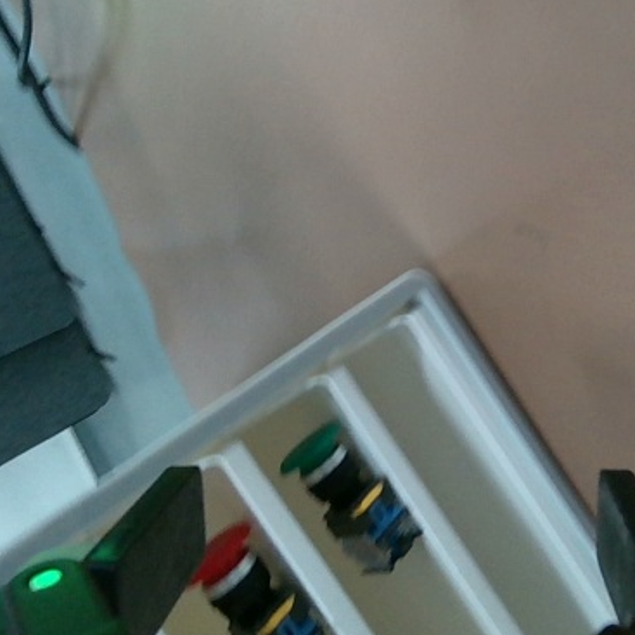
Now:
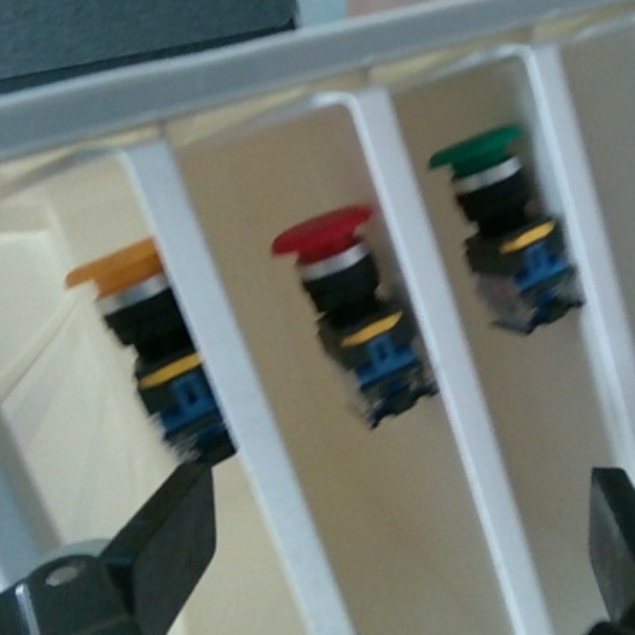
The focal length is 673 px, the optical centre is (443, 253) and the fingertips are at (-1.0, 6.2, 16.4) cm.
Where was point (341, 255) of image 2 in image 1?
[236, 568]
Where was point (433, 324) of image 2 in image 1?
[319, 592]
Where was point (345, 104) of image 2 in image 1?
[214, 463]
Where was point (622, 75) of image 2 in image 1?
[393, 364]
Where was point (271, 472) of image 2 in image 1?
out of view
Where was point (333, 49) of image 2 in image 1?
[196, 436]
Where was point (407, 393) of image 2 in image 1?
out of view
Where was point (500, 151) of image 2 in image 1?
[330, 445]
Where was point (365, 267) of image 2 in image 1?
[257, 569]
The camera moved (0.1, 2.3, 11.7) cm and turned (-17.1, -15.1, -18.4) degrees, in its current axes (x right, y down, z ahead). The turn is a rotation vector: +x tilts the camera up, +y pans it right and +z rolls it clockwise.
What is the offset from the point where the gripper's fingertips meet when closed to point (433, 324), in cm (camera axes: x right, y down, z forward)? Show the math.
Same point in image 1: (319, 592)
Lens distortion: small, but the shift is too small to rely on once the turn is undone
Estimated depth ≈ 21.9 cm
Right of the camera = (x - centre x) × depth / focal length = (433 - 443) × 21.9 / 673 = -0.3 cm
Down from the camera = (y - centre y) × depth / focal length = (324 - 253) × 21.9 / 673 = 2.3 cm
From the fingertips = (right, down, depth) - fingertips = (-0.3, 2.3, 21.9) - (-1.0, 6.2, 16.4) = (0.7, -3.9, 5.5) cm
Between the fingers? no
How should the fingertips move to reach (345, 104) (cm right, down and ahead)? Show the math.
Same point in image 1: (214, 463)
Lens distortion: small
With the camera's turn undone = (214, 463) rotated by (17.1, 15.1, 18.4) degrees = (384, 204)
Shift in y = 204 - 104 = 100 px
Pixels from centre = 204 - 253 = -49 px
Depth = (focal length × move down - pixels from centre × move ahead) / shift = (673 × 2.3 - (-49) × 11.7) / 100 = (1547.9 - (-573.3)) / 100 = 2121.2 / 100 = 21.2 cm
Right of the camera = (x - centre x) × depth / focal length = (345 - 443) × 21.2 / 673 = -3.1 cm
Down from the camera = (y - centre y) × depth / focal length = (104 - 253) × 21.2 / 673 = -4.7 cm
From the fingertips = (right, down, depth) - fingertips = (-3.1, -4.7, 21.2) - (-1.0, 6.2, 16.4) = (-2.1, -10.9, 4.8) cm
Between the fingers? no
